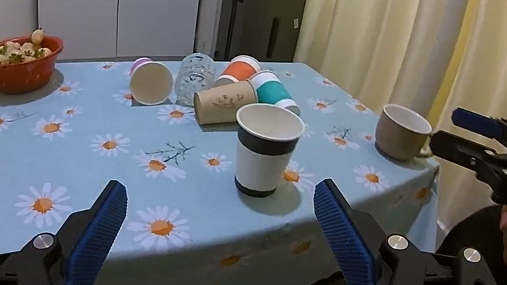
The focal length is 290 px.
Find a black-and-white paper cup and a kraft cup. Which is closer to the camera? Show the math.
Black-and-white paper cup: at (271, 126), depth ≈ 32.8 cm
Kraft cup: at (152, 82), depth ≈ 47.2 cm
Compare the depths: 32.8 < 47.2
Closer: black-and-white paper cup
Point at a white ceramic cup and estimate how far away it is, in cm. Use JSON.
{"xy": [402, 130], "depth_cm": 39.6}
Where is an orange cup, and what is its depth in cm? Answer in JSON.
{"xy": [243, 68], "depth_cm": 53.3}
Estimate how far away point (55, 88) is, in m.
0.483
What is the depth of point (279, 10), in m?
1.383
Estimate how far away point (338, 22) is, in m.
1.243
